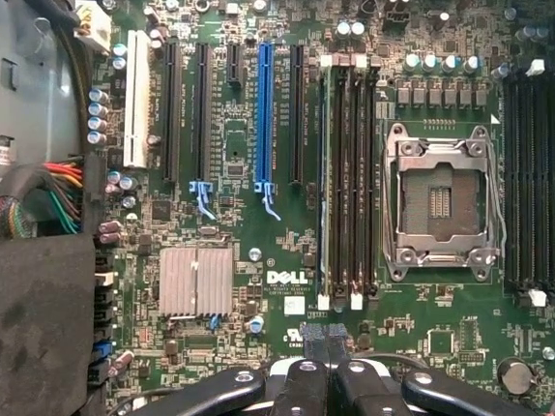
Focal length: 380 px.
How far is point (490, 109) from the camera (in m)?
0.256
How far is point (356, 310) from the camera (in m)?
0.248
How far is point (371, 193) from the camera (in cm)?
25.0
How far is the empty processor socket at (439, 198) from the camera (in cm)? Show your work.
Actual size ≈ 8.4 cm
Edges: (439, 138), (439, 267)
Size in pixels = 267 − 138 = 129 px
Distance from the camera = focal length × actual size ÷ size in pixels = 380 × 8.4 ÷ 129 = 24.7 cm
